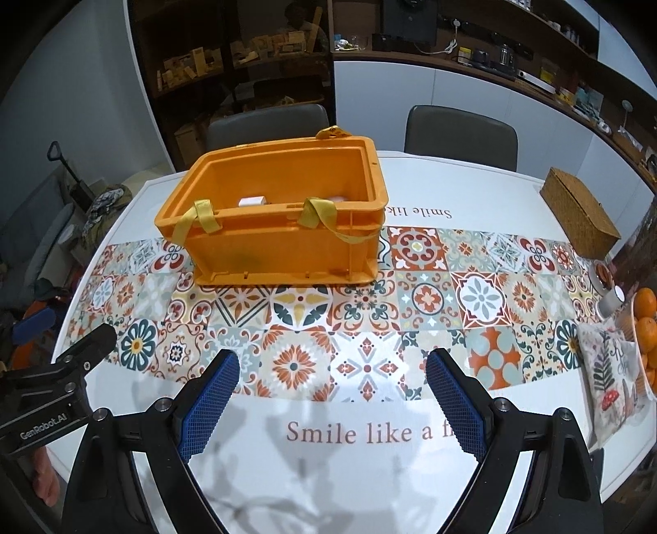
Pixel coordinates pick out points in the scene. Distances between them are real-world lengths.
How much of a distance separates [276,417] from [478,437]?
25.9cm

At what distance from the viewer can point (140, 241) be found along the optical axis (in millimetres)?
463

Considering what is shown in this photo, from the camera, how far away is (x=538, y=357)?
0.28m

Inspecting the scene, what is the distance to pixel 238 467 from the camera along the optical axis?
0.23 metres

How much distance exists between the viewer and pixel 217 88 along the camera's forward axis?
3.805ft

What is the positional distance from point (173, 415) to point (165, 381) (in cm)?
30.6

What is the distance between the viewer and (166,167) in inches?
47.92

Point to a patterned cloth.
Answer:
(608,370)

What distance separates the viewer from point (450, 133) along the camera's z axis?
0.56m

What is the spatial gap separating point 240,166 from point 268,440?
0.41 metres

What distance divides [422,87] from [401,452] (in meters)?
1.10

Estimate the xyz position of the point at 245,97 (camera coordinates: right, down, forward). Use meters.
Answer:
(-0.472, -1.012, 1.050)

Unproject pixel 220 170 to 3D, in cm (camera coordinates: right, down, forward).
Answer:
(-19.6, -19.7, 38.1)

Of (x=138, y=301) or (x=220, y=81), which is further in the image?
(x=220, y=81)

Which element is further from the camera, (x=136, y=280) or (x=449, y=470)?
(x=136, y=280)

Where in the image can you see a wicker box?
(579, 212)

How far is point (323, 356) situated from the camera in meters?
0.31

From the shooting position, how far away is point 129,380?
11.19 inches
